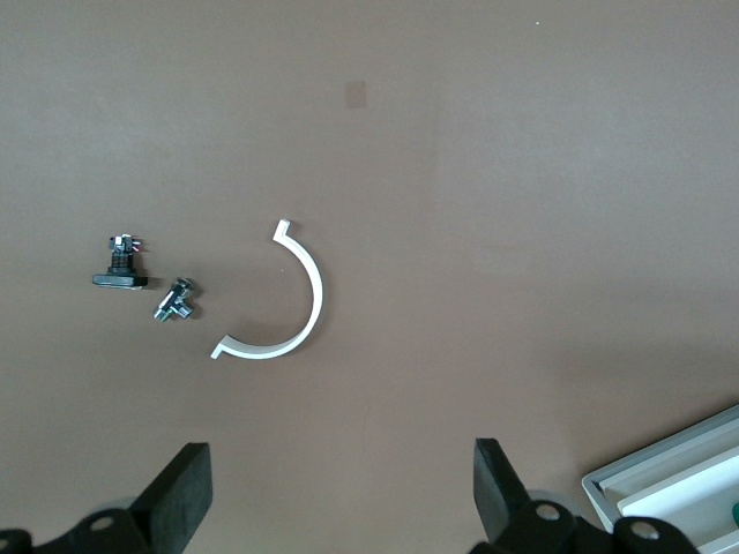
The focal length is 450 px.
The camera depth at the spot at [512, 222] is 53 centimeters.
The spot at [547, 121] appears at a camera distance of 51 centimeters.
The direct distance between the spot at [512, 222] and the spot at [470, 92] works out to 16 centimeters.
The range from the camera to the spot at [470, 92] is 51 centimeters.
The distance from the camera to the spot at [259, 291] is 56 centimeters.
The camera depth at the spot at [447, 334] is 56 centimeters.
